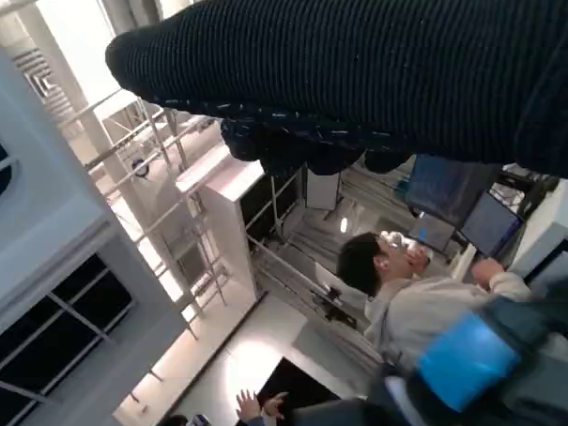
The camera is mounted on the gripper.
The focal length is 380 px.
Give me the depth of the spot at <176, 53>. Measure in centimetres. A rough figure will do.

8 cm

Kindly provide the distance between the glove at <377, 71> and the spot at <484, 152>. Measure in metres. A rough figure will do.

0.02 m

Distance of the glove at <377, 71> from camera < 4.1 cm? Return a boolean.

False

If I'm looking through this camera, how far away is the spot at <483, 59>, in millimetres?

57 mm

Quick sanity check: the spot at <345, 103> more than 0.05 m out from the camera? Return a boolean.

True

